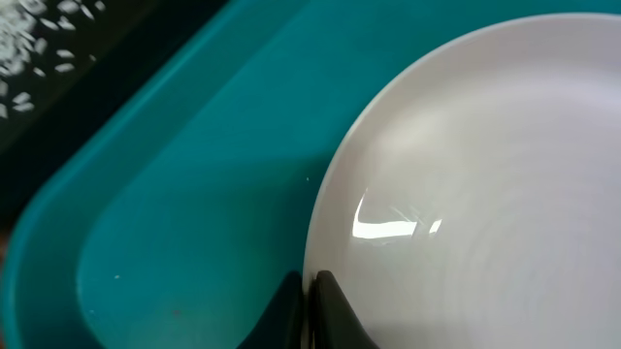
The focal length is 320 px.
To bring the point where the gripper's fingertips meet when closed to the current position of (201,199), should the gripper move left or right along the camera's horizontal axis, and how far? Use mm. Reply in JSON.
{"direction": "left", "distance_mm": 41}

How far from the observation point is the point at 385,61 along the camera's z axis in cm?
12.9

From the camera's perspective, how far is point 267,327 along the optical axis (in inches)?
2.43

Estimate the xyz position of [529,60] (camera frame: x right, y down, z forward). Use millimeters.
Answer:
(78, -40, 110)

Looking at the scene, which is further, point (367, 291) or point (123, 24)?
point (123, 24)

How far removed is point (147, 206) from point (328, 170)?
72mm

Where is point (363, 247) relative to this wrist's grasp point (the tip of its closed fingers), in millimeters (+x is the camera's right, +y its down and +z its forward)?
(20, -8, 20)

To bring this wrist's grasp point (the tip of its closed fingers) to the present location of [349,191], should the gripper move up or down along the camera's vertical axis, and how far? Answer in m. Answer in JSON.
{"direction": "up", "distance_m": 0.028}

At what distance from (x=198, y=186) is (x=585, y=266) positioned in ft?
0.479

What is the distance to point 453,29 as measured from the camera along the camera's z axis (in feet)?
0.427

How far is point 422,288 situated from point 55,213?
5.26 inches

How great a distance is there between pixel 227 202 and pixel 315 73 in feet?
0.206

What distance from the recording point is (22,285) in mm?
105

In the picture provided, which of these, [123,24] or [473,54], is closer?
[473,54]

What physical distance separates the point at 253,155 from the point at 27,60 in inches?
4.25

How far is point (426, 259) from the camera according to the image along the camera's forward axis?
0.378 feet

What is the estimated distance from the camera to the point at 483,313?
0.112 metres

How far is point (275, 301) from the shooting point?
73mm

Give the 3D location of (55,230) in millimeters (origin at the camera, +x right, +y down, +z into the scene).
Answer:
(-90, 20, 112)

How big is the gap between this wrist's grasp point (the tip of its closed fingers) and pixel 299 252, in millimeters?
24

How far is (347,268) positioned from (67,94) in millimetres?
105

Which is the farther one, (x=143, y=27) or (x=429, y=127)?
(x=429, y=127)

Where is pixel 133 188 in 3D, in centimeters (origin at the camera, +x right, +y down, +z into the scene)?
(-6.9, 0.6, 12.3)

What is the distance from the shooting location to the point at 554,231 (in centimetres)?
11.5

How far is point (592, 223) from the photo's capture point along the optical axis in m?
0.114
